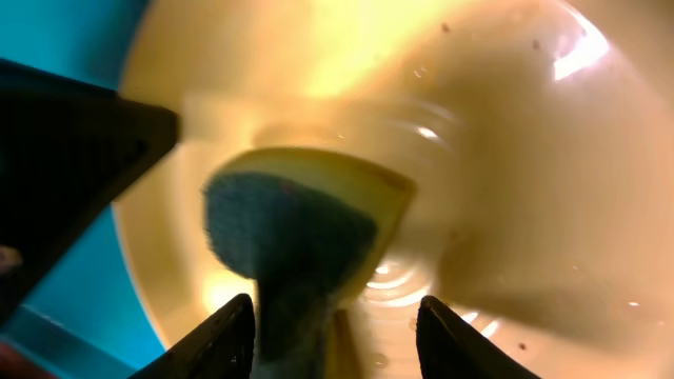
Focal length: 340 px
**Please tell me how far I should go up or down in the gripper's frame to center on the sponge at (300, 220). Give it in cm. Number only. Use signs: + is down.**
-2.3

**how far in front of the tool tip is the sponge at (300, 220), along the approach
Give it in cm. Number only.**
1.1

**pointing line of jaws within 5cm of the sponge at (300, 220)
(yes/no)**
Yes.

